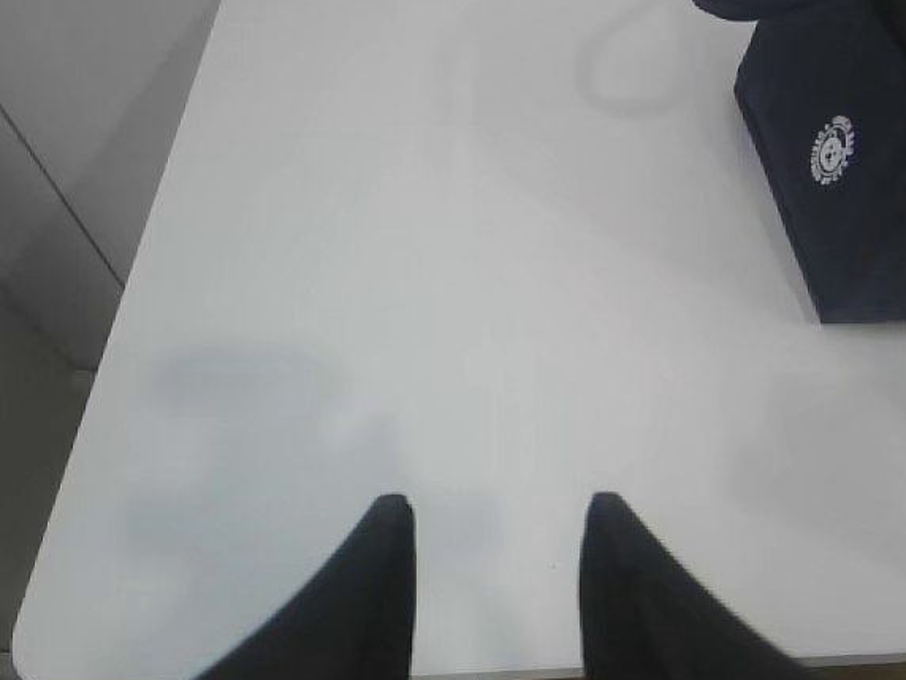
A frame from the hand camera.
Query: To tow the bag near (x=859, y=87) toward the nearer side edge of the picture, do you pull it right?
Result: yes
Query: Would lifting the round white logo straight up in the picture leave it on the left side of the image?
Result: no
